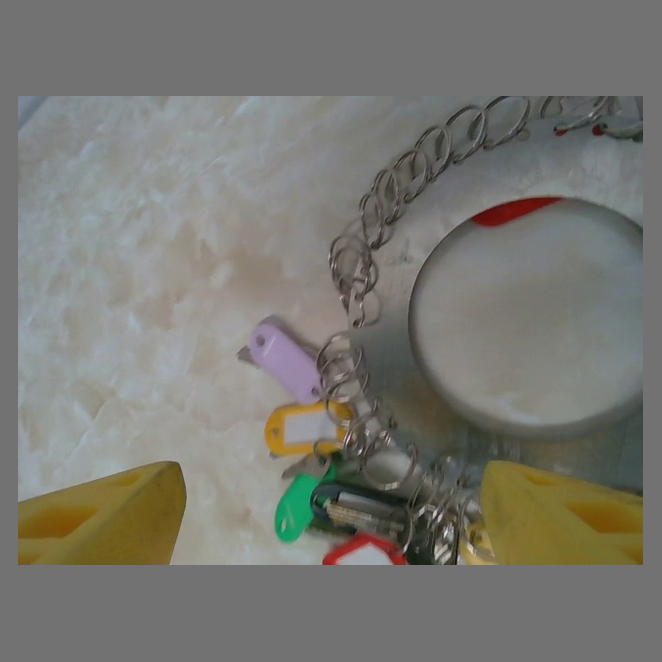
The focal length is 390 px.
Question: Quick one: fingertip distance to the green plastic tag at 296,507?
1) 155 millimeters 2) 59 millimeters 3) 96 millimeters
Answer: 3) 96 millimeters

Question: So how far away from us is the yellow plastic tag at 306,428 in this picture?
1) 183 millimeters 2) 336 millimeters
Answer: 1) 183 millimeters

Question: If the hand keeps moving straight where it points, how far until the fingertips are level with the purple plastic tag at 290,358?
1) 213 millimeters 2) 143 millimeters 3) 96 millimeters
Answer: 3) 96 millimeters

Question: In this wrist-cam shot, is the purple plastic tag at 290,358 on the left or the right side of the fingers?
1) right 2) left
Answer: 2) left

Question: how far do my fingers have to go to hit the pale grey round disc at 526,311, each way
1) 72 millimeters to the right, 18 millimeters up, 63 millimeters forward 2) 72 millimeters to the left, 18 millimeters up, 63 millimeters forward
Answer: 1) 72 millimeters to the right, 18 millimeters up, 63 millimeters forward

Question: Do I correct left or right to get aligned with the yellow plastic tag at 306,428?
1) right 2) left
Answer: 2) left

